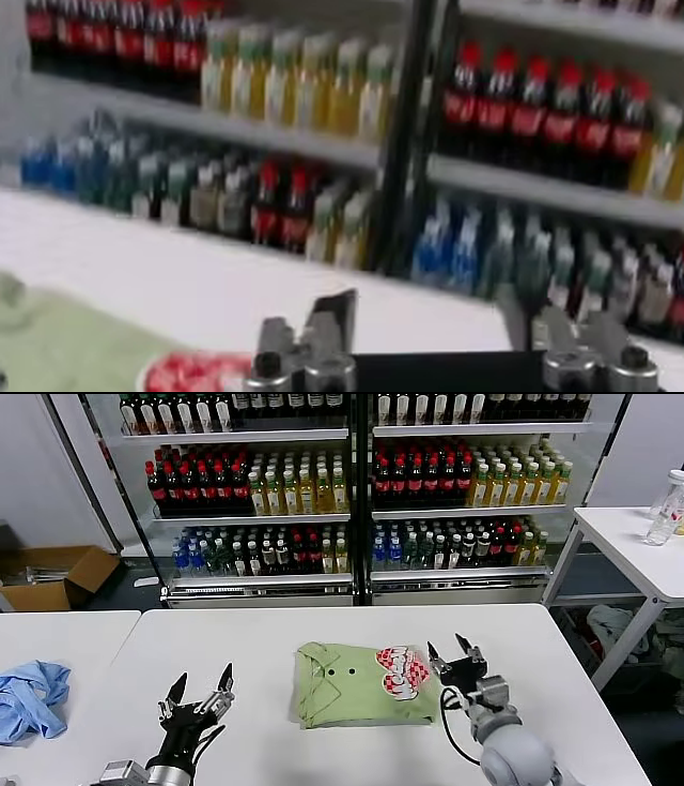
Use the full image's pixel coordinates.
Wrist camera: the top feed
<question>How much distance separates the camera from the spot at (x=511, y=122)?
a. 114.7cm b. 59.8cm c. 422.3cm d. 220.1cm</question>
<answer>a</answer>
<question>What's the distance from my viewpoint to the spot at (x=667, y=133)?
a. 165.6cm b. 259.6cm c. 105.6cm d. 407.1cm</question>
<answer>c</answer>
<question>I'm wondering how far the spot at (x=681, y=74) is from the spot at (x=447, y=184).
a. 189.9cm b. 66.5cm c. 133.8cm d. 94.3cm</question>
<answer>b</answer>
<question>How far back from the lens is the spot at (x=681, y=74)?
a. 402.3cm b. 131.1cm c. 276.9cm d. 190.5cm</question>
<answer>b</answer>
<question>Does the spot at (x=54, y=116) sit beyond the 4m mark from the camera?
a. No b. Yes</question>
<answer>a</answer>
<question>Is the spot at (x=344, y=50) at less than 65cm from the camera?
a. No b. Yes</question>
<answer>a</answer>
